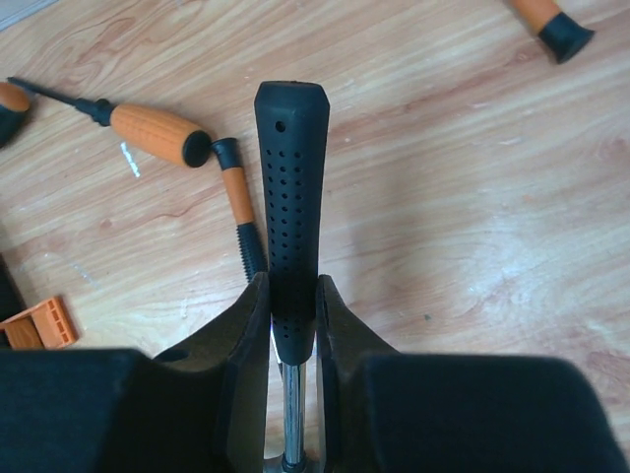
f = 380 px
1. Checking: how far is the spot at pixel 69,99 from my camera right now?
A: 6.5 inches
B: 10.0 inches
B
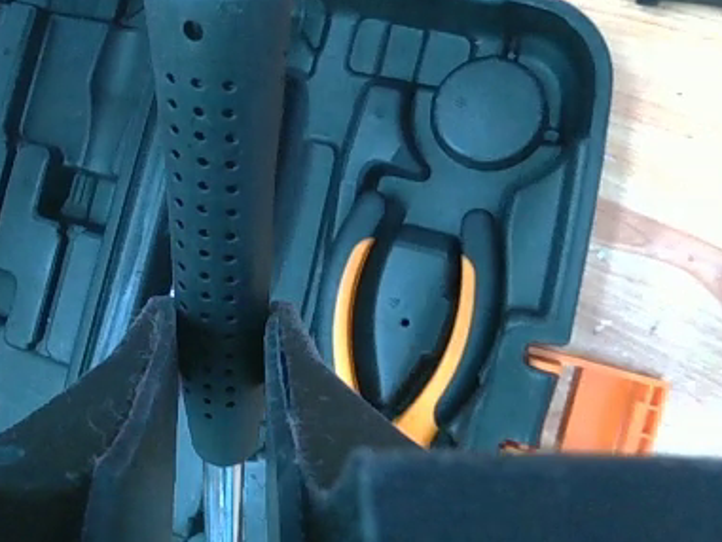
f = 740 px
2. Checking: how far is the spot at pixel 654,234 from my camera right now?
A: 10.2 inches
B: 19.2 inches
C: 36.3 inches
A
